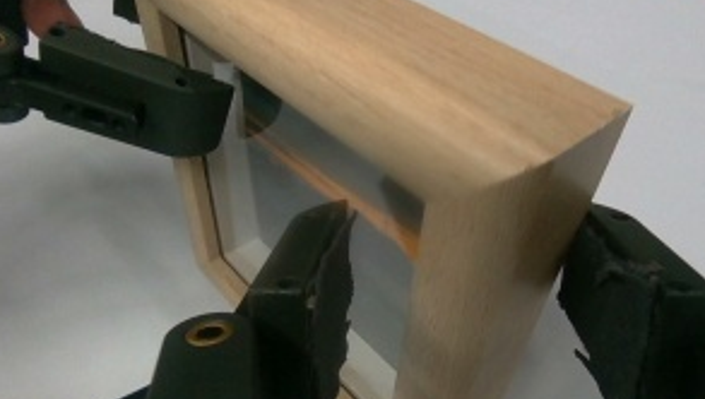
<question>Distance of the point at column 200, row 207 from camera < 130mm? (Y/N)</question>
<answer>N</answer>
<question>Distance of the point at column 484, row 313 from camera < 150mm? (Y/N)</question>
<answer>Y</answer>
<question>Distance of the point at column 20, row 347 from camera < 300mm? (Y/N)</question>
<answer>Y</answer>
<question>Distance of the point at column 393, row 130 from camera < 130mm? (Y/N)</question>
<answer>Y</answer>
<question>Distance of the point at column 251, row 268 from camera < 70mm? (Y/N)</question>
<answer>N</answer>
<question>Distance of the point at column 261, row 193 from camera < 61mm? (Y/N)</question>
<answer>N</answer>
